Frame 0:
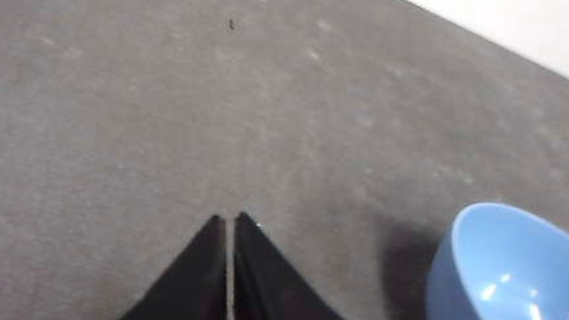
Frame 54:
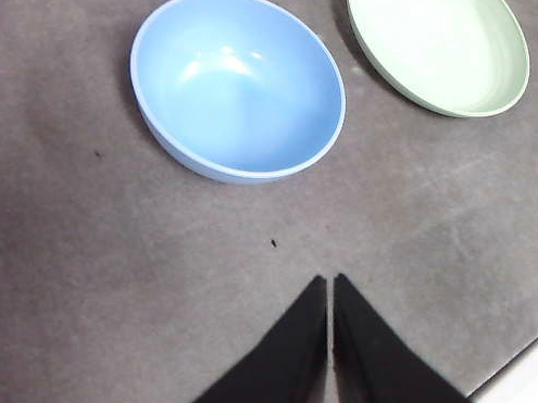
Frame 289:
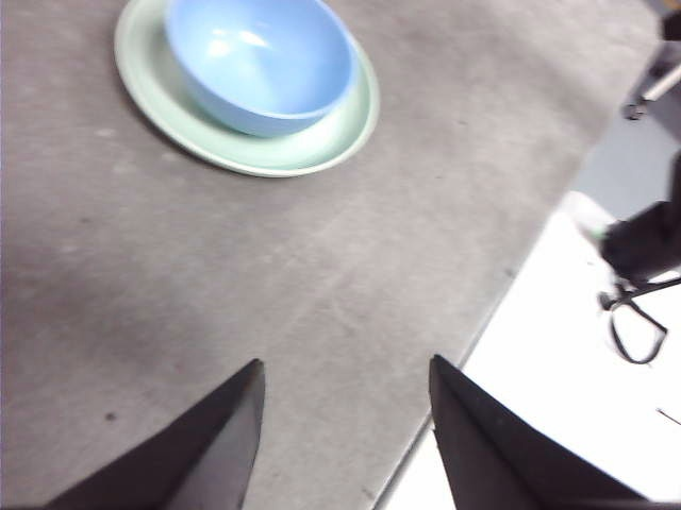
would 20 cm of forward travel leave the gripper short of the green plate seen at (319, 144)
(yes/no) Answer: Yes
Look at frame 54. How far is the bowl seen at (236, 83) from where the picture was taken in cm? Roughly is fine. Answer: Around 36 cm
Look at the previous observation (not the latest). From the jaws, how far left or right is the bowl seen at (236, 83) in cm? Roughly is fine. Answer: 7 cm left
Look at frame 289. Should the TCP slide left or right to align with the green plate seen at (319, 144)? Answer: Left
